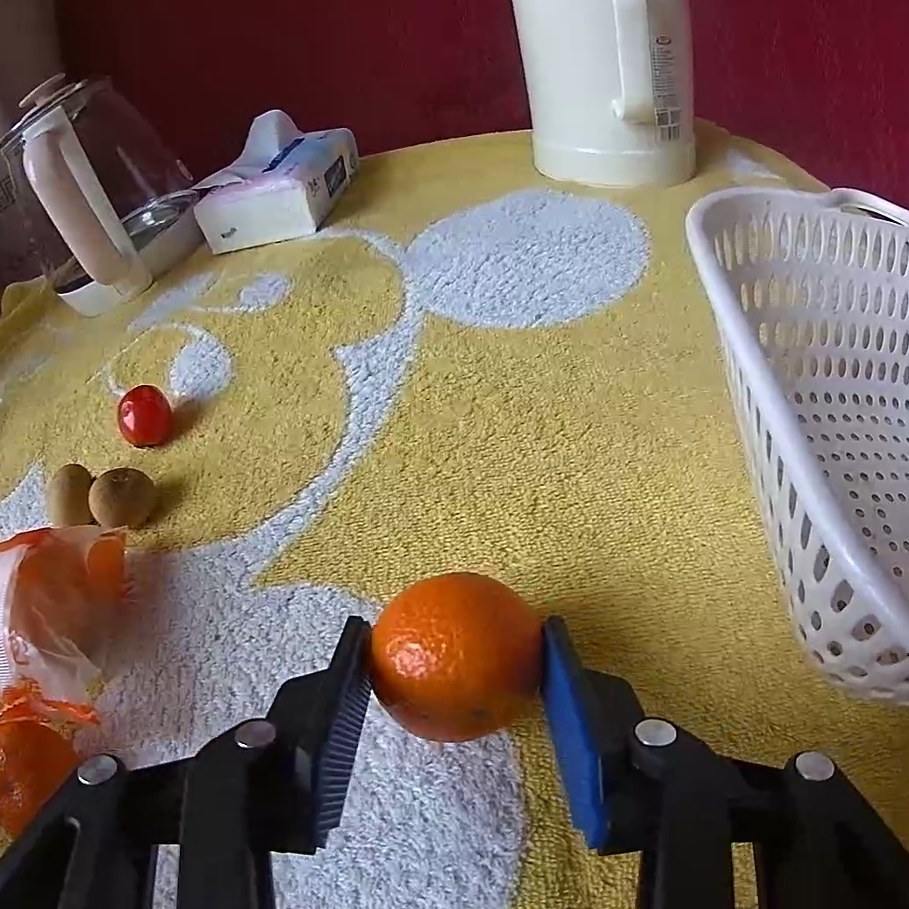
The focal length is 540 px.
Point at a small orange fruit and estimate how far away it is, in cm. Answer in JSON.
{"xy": [454, 649], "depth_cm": 10.1}
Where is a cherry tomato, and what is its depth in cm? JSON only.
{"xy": [146, 415], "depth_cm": 21.1}
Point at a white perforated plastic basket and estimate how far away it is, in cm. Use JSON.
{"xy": [862, 317], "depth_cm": 14.5}
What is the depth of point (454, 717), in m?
0.10
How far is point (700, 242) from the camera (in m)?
0.11
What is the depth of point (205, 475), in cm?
20.3
